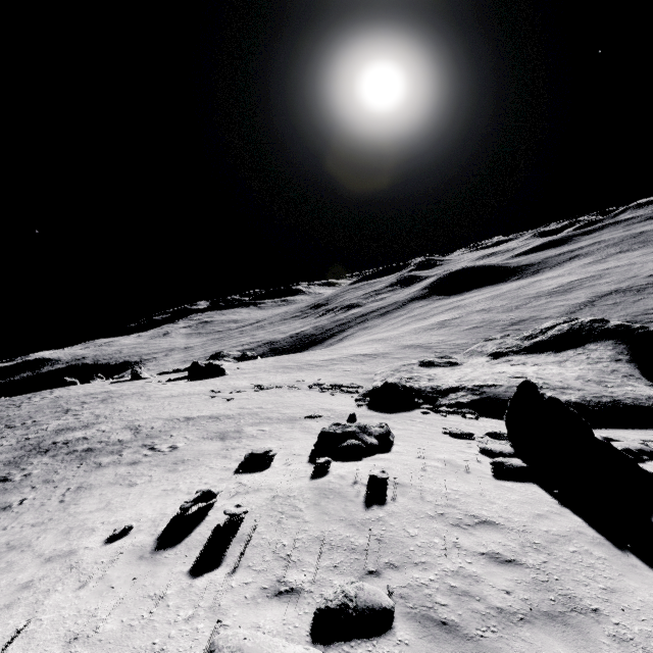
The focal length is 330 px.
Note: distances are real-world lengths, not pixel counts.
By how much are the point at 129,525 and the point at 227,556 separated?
10.3ft

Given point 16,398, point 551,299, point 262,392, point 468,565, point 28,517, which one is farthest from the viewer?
point 551,299

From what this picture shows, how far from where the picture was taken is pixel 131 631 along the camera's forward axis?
471 cm

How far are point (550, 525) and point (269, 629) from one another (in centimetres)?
593

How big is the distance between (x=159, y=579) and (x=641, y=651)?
7365mm

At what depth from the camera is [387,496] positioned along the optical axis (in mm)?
7906

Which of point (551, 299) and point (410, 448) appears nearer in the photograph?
point (410, 448)

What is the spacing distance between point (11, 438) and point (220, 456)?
2435cm

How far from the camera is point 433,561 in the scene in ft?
18.8

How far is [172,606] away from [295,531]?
2517 mm

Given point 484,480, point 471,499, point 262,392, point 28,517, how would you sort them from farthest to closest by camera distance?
point 262,392
point 28,517
point 484,480
point 471,499

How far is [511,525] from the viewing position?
6805 mm

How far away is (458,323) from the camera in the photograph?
238 ft

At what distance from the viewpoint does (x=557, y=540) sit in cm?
638

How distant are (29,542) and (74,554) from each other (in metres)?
3.25

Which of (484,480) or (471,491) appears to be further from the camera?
(484,480)

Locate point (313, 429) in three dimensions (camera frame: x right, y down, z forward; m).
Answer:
(-0.66, 5.27, 16.78)

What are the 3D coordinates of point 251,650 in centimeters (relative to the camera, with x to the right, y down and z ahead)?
(-87, 378, 381)

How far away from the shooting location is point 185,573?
6082 millimetres

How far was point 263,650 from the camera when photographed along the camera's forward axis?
12.5ft

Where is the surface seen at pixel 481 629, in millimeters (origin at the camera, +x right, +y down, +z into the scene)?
(2123, 4155, 4484)

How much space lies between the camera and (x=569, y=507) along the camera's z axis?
24.9 ft

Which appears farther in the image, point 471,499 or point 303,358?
point 303,358
